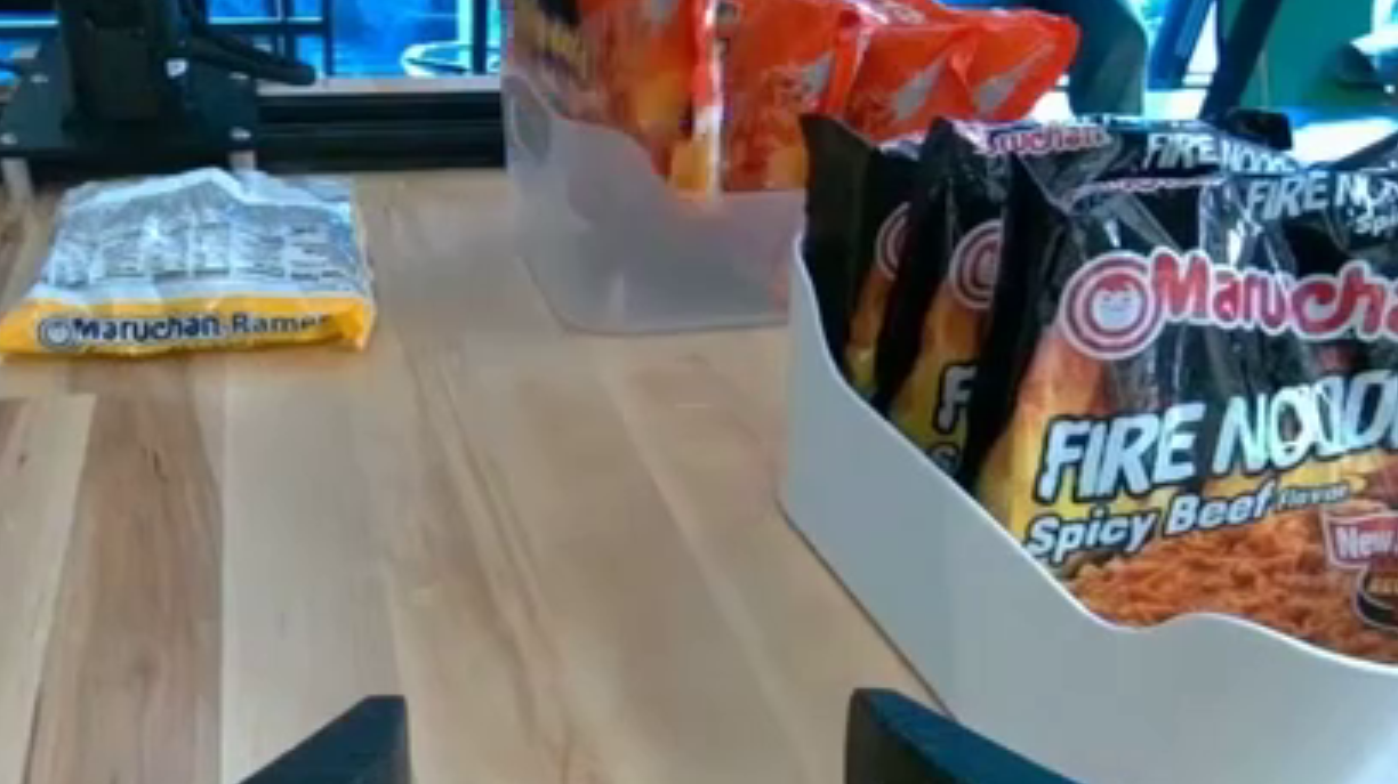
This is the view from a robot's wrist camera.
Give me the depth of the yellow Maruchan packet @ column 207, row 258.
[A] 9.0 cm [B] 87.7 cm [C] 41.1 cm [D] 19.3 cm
C
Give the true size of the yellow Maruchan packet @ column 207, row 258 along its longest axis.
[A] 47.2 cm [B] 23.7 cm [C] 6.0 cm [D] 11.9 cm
D
